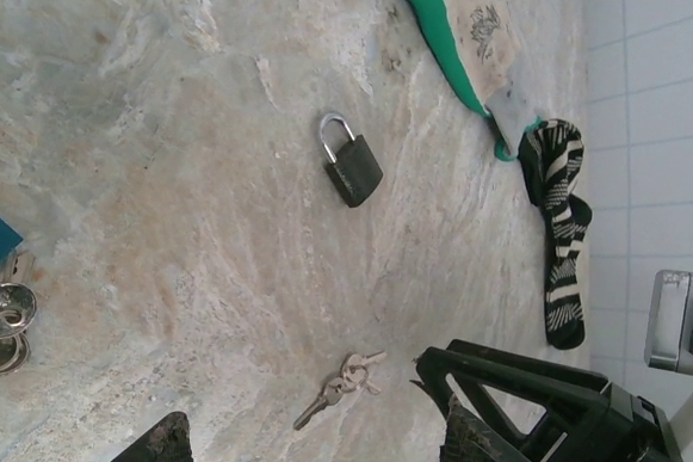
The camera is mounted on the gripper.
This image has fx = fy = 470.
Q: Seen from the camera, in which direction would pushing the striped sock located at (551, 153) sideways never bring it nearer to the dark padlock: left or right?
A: right
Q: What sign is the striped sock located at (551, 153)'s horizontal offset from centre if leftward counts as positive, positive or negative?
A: negative
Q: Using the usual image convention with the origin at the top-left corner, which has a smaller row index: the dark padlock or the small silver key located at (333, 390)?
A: the dark padlock
